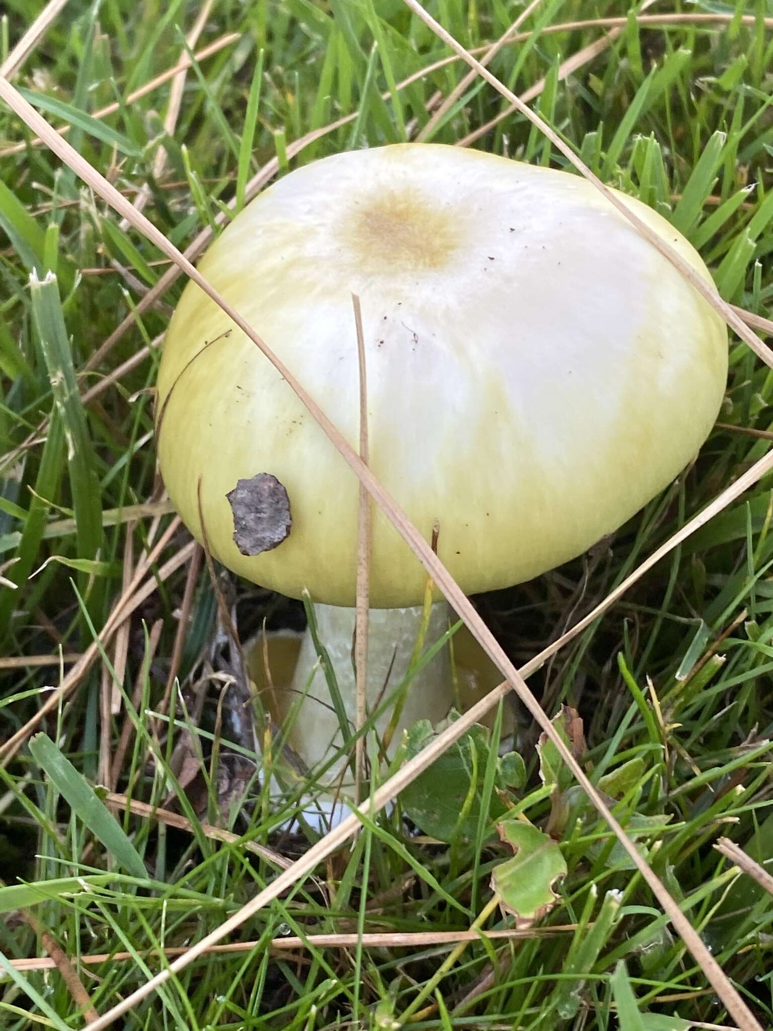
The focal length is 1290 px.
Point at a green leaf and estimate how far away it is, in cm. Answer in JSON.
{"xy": [69, 413], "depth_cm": 21.9}
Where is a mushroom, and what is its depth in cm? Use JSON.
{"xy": [457, 392], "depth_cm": 17.3}
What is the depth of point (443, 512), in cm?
17.3
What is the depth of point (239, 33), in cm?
30.9
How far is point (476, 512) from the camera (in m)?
0.173
